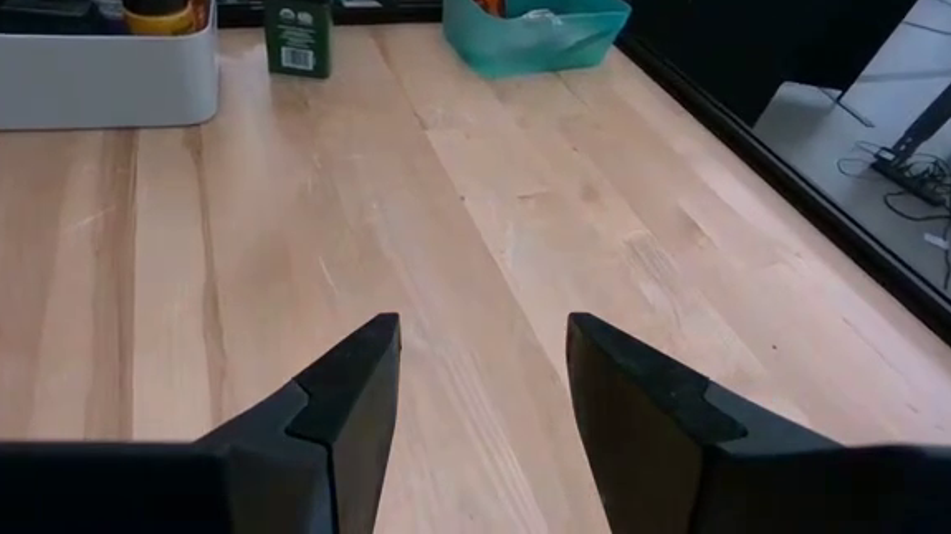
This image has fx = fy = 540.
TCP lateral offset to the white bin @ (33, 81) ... Left by 301 millimetres.
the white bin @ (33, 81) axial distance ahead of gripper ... 303 millimetres.
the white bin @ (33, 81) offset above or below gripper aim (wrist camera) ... Up by 28 millimetres.
